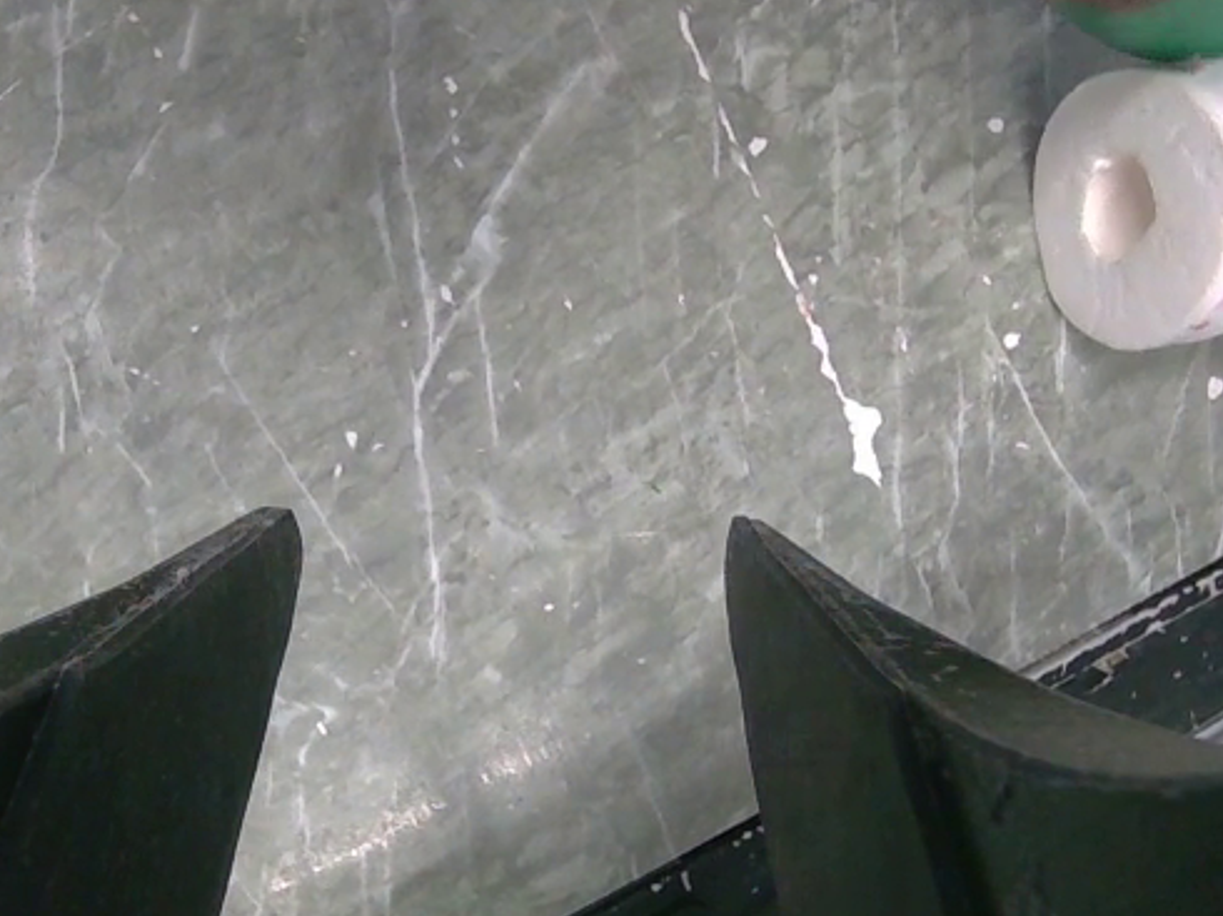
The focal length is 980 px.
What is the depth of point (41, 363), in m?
0.359
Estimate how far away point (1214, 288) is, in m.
0.356
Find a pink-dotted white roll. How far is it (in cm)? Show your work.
Position in the image: (1191, 188)
Endpoints: (1185, 74), (1217, 334)
Size in pixels = sqrt((1217 - 1185)**2 + (334 - 74)**2) = 262 px
Real size ~ 10.0 cm
Depth = focal length * real size / size in pixels = 980 * 10.0 / 262 = 37.4 cm
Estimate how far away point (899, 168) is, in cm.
41.9
